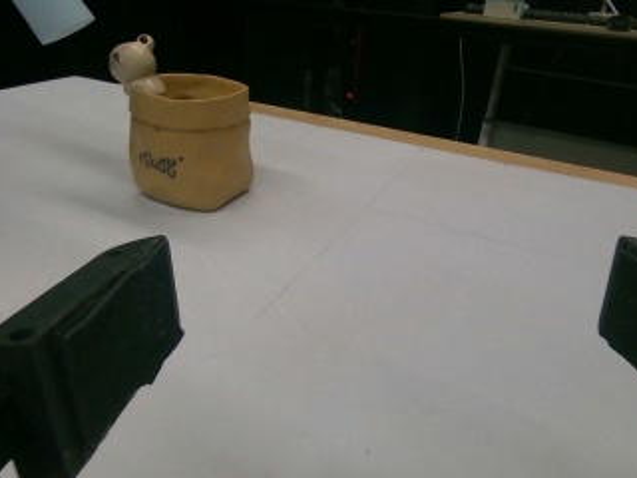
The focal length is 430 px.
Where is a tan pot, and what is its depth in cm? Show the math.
Location: (190, 124)
Edges: (130, 142), (247, 142)
Apparent size = 247 - 130 = 117 px
Actual size ≈ 7.8 cm
Depth = focal length * actual size / apparent size = 430 * 7.8 / 117 = 28.7 cm
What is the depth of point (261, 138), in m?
0.44
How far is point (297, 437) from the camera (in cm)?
15.9
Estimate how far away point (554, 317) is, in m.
0.22
